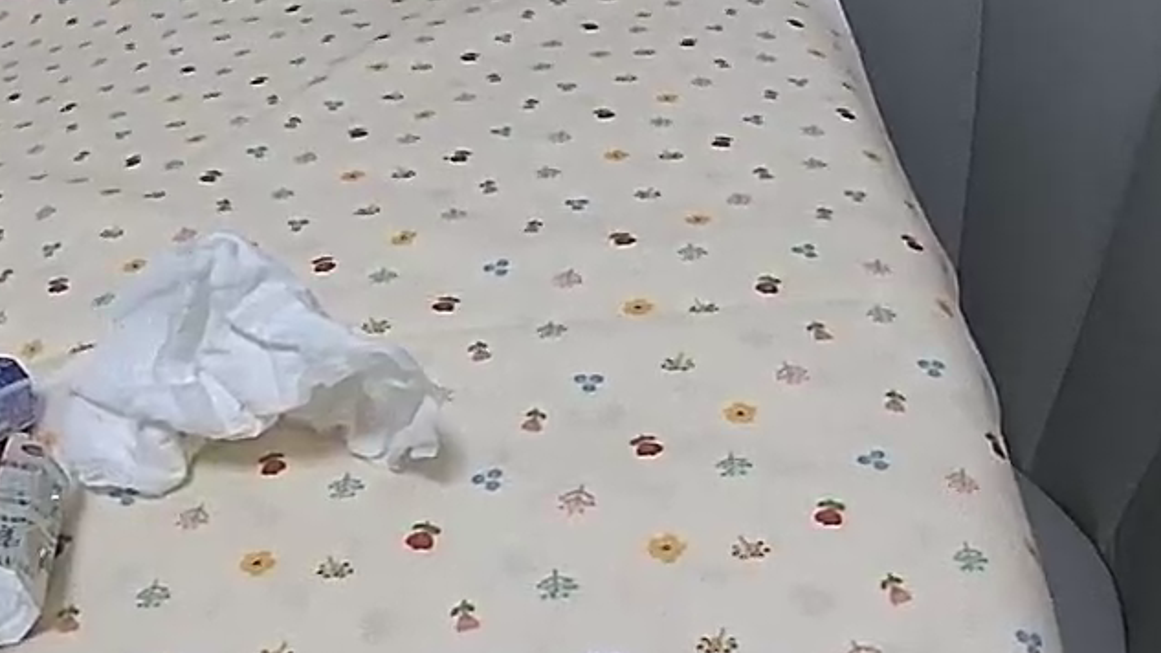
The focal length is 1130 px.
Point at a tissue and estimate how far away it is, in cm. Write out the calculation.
Pixel: (224, 343)
Opposite edges: (224, 234), (247, 434)
Apparent size = √((247 - 224)² + (434 - 234)²) = 201 px
Real size ≈ 4.6 cm
Depth = focal length · real size / apparent size = 1130 · 4.6 / 201 = 25.9 cm
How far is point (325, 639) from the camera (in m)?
0.23
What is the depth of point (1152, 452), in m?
0.53
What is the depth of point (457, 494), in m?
0.26
